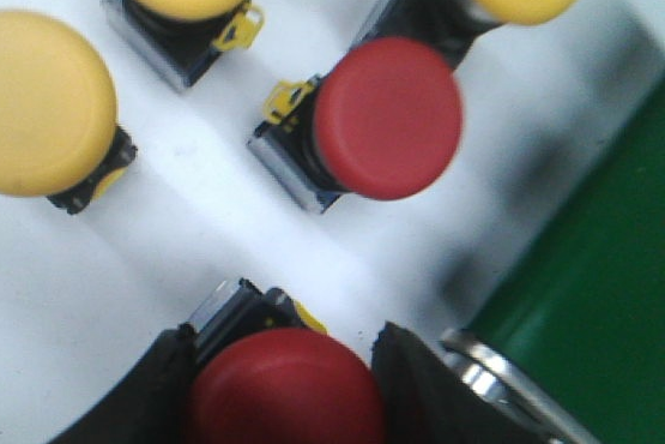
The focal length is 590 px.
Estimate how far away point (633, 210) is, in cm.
16.3
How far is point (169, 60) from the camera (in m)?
0.179
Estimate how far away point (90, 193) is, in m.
0.162
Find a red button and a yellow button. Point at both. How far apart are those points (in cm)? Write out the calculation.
Red button: pixel (390, 106), depth ≈ 14.0 cm
Yellow button: pixel (22, 96), depth ≈ 12.3 cm
Gap across the image ≈ 8.0 cm
Depth gap = 14.0 - 12.3 = 1.7 cm
Distance = sqrt(gap across the image^2 + depth gap^2) = sqrt(8.0^2 + 1.7^2) = 8.2 cm
